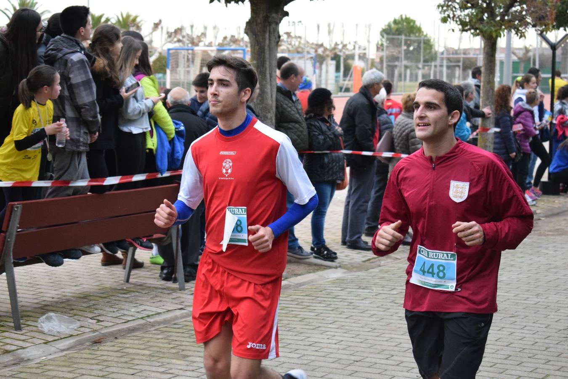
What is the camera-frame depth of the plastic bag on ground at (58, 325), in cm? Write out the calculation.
Edges: (38, 318), (78, 328)
Real size parallel to the image plane ≈ 33.5 cm
Apparent size = √((78 − 38)² + (328 − 318)²) = 41 px
Focal length ≈ 1390 px
Distance = focal length × real size / apparent size = 1390 × 33.5 / 41 = 1135.7 cm
